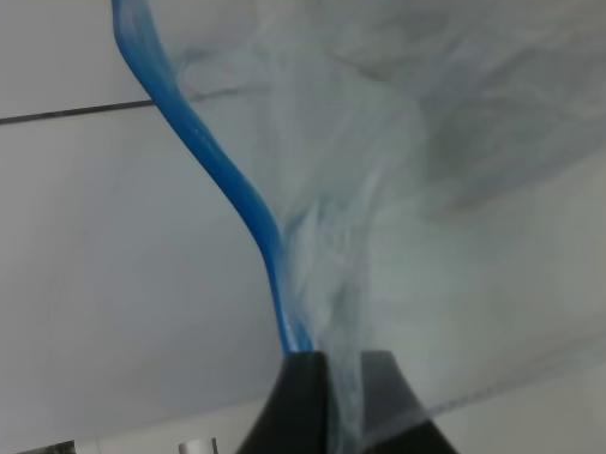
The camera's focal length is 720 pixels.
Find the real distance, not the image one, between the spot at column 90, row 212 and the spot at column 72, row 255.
Straight line: 1.1 inches.
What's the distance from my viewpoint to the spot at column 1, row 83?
About 18.0 inches.
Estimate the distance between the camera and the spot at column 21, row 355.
Roughly 17.1 inches from the viewpoint.
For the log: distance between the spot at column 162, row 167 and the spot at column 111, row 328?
About 4.1 inches.
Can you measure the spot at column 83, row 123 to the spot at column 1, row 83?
That's roughly 2.3 inches.
